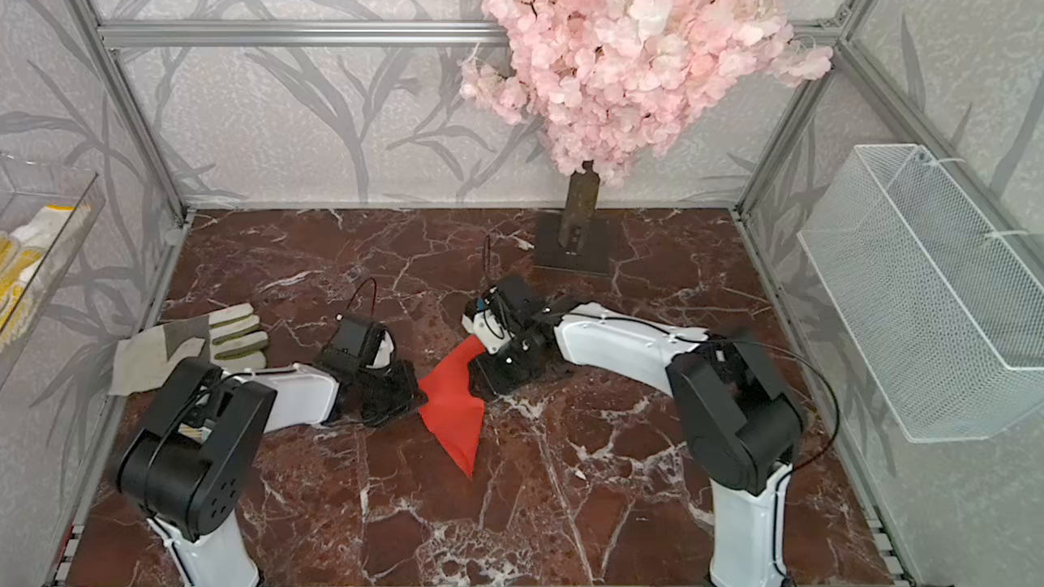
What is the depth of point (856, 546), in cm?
82.1
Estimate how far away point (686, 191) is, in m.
1.27
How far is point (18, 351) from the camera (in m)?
0.65
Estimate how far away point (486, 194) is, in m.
1.26
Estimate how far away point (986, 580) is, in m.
0.74
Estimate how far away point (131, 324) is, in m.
1.11
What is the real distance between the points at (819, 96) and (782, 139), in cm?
10.1
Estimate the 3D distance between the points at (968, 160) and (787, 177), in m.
0.39
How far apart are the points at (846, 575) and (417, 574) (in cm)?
57.4
